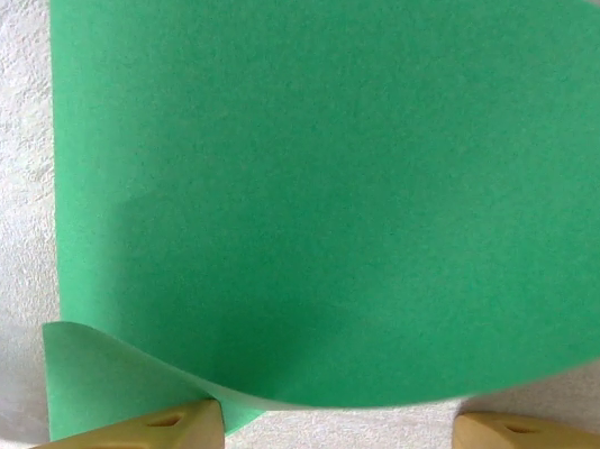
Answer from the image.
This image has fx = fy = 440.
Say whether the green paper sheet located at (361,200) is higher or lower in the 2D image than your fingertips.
higher
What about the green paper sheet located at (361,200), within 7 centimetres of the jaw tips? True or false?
true
